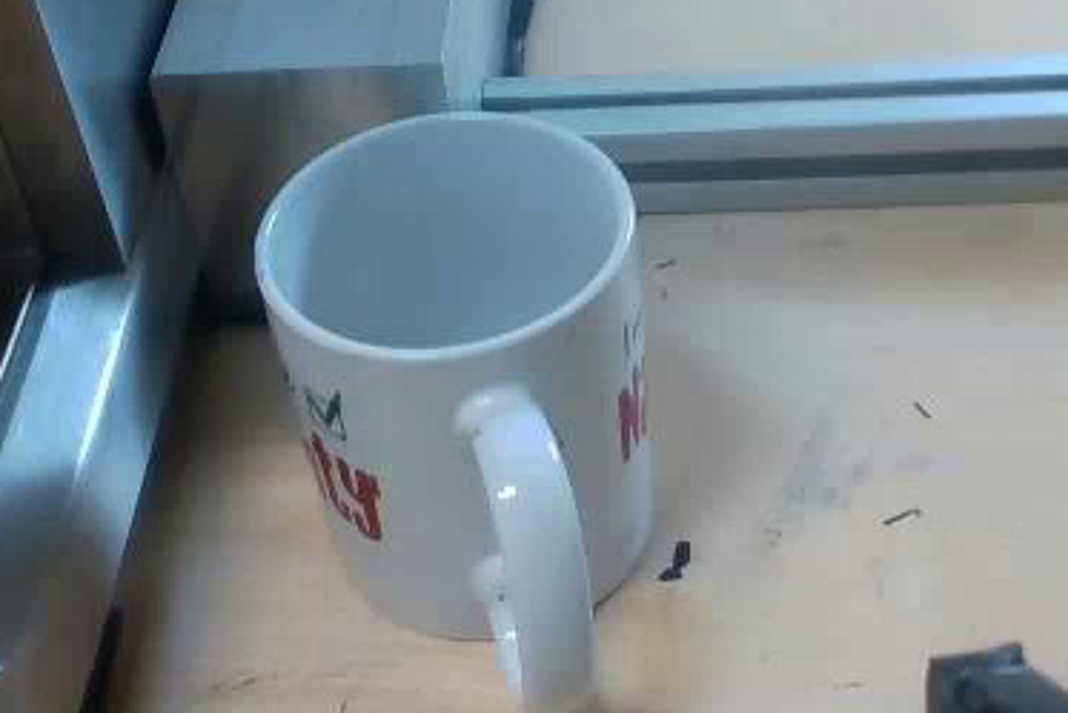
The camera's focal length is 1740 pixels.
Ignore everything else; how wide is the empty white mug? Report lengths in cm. Approx. 7.4 cm.
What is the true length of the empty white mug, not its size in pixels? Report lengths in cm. Approx. 11.9 cm.
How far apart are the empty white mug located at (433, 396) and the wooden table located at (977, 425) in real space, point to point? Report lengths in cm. Approx. 16.4 cm.
